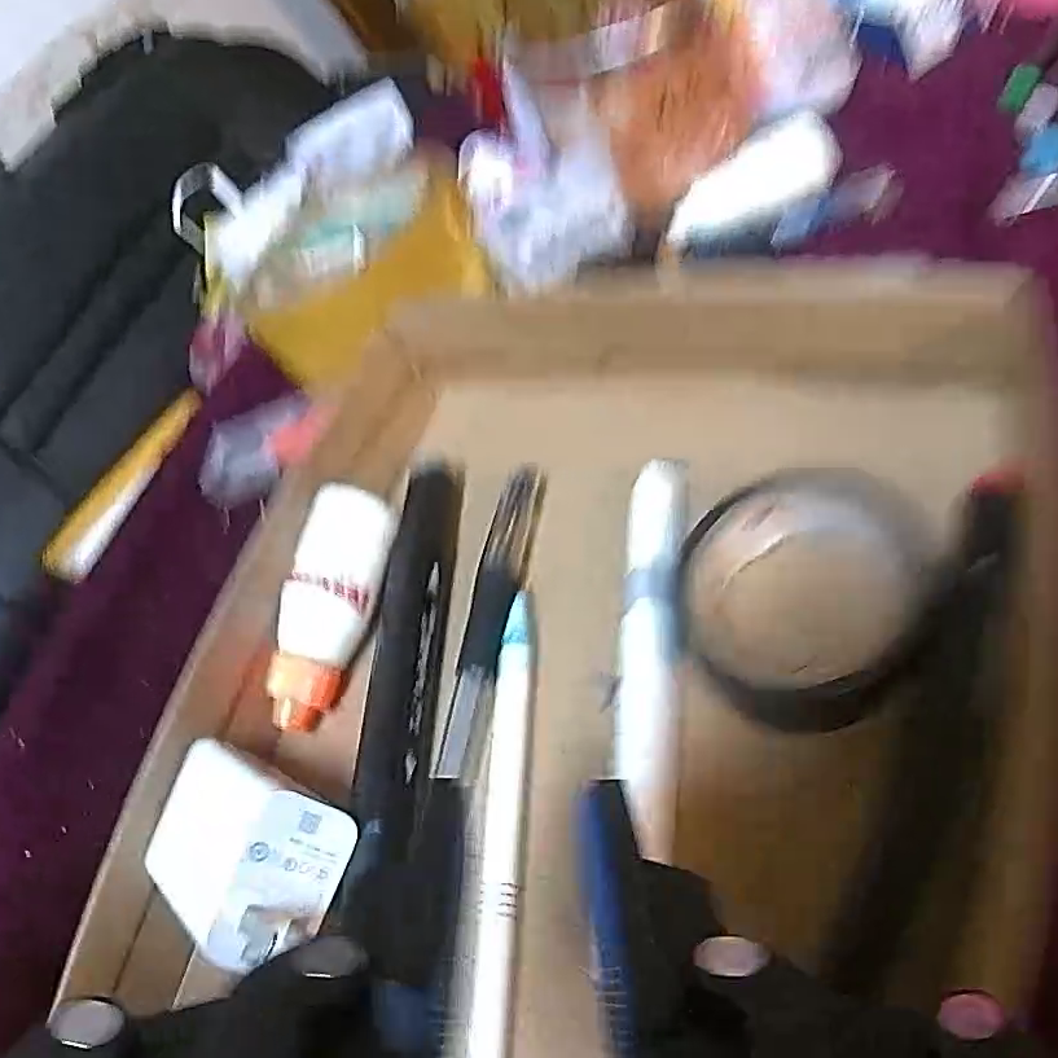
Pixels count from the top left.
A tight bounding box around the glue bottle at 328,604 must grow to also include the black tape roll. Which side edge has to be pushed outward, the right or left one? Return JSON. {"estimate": "right"}
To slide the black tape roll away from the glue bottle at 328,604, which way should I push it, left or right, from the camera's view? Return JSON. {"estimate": "right"}
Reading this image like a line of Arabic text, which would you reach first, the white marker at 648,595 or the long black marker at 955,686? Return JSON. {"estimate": "the long black marker"}
